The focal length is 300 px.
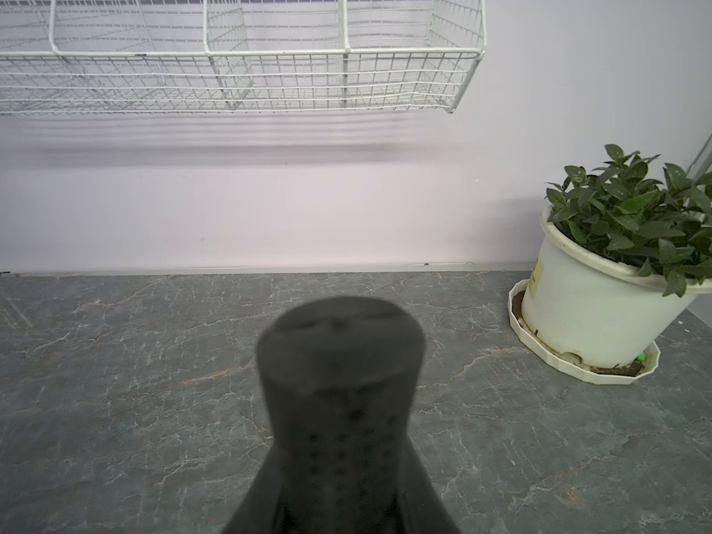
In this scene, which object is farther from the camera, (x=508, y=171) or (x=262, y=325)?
(x=508, y=171)

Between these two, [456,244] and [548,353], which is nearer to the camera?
[548,353]

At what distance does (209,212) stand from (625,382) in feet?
1.98

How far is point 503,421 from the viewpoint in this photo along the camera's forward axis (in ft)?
1.09

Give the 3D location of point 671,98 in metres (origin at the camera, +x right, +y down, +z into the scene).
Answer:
(0.439, -0.221, 0.442)

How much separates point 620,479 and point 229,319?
0.46m

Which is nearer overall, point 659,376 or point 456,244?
point 659,376

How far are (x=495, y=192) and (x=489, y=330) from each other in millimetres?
213

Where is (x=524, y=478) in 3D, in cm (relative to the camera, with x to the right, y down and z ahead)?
(15.5, 18.3, 29.3)

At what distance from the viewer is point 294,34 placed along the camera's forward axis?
0.36 meters

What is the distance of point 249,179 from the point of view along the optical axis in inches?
18.05

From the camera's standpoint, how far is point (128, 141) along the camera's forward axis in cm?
41.3

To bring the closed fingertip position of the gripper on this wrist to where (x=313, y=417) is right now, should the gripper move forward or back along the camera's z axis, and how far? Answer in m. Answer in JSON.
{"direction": "back", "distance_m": 0.049}

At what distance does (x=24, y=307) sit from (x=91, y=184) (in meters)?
0.20

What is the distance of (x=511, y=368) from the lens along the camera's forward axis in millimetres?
384

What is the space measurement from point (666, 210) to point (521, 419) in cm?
23.3

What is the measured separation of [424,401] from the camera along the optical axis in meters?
0.34

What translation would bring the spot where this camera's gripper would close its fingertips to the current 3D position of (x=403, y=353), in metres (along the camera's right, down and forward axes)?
(0.014, -0.035, -0.045)

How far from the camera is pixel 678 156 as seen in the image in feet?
1.62

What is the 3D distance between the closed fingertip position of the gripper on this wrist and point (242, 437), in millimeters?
262

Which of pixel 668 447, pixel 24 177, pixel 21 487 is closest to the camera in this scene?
pixel 21 487

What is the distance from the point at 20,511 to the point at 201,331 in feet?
0.69

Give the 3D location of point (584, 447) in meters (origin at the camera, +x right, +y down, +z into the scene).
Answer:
(0.227, 0.168, 0.318)

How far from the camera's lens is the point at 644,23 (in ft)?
1.28

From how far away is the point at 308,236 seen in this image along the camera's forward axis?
52.0 centimetres

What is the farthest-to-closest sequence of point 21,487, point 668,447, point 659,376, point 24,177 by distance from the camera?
point 24,177, point 659,376, point 668,447, point 21,487

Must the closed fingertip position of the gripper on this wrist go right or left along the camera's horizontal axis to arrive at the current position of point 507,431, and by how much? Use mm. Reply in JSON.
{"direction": "right", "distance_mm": 162}
